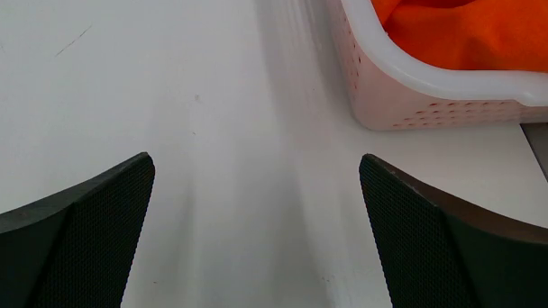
If the gripper moves 2 centimetres forward, will its fingertips overshoot the white basket @ (387, 94)? No.
Considering only straight-line distance, is the cloth @ (452, 27) within 7 centimetres of the gripper's fingertips? No.
The cloth @ (452, 27) remains still. In the picture, must the white basket @ (387, 94) travel down or up to get to it? Up.
For the white basket @ (387, 94) to end up horizontally centred in the image, which way sideways does it need to move? Left.
